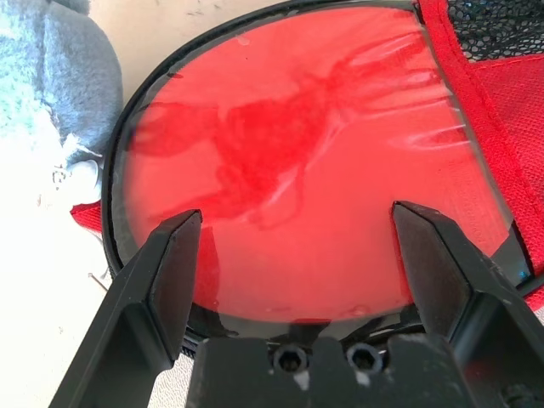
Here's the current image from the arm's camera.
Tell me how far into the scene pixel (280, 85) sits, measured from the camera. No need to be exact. It's about 16 centimetres away.
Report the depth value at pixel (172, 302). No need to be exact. Roughly 9 centimetres.
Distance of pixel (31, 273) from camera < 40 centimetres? yep
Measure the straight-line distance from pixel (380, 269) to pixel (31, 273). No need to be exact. approx 16 centimetres
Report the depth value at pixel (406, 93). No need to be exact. Maybe 15 centimetres.
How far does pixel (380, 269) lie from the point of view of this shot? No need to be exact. I'd say 12 centimetres.
